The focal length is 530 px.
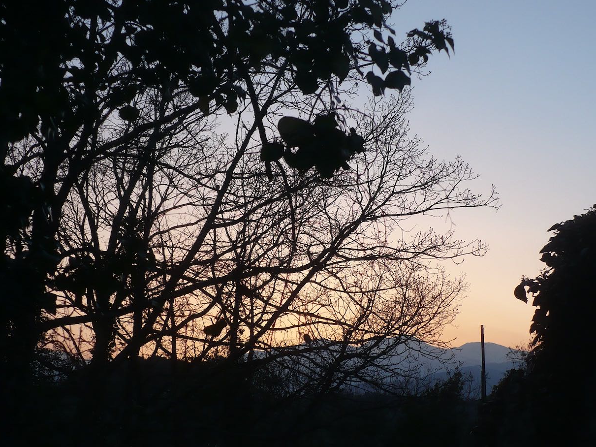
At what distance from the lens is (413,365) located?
772 cm

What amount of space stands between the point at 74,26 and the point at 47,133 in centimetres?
84

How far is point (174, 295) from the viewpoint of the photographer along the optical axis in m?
5.75

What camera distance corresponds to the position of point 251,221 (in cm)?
620

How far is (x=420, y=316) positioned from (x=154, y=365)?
3.86m

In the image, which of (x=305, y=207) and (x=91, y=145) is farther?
(x=305, y=207)

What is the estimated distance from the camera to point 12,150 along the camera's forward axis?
6.62 metres

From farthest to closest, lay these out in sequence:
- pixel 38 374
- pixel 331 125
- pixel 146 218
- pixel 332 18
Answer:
pixel 146 218
pixel 38 374
pixel 332 18
pixel 331 125

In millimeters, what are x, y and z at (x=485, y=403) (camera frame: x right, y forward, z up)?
(3150, 8879, -3030)

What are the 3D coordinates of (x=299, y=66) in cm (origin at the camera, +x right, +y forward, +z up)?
(1, 338, 101)

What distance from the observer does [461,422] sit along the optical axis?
44.8 ft

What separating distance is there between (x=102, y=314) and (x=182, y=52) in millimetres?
2565

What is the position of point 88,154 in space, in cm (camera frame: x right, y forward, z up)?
(-212, 531, 70)

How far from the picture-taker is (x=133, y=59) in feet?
13.4

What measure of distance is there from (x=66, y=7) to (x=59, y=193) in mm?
2461

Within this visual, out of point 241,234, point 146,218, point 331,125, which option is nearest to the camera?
point 331,125

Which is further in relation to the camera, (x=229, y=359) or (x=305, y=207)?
(x=305, y=207)

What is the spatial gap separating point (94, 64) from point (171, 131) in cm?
334

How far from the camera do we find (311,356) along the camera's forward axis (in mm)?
6634

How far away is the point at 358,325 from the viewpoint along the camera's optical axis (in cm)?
720

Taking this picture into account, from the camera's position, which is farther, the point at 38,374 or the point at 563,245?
the point at 563,245

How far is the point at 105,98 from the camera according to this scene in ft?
13.9

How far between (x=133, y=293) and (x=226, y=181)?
158cm
